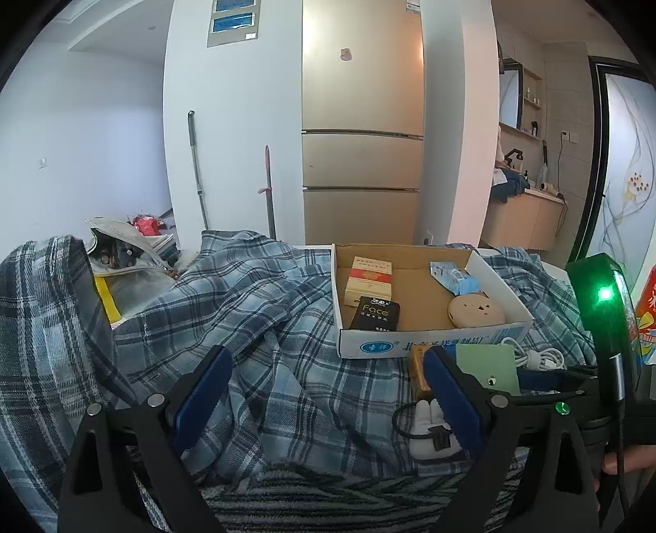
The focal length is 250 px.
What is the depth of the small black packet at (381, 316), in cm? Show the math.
Actual size ≈ 4.6 cm
Edges: (356, 312), (398, 319)
Apparent size = sqrt((398 - 356)^2 + (319 - 312)^2) = 43 px
Distance from the camera = focal length * actual size / apparent size = 250 * 4.6 / 43 = 26.7 cm
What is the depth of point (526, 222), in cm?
121.6
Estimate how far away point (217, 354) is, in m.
0.09
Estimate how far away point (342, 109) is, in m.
0.85
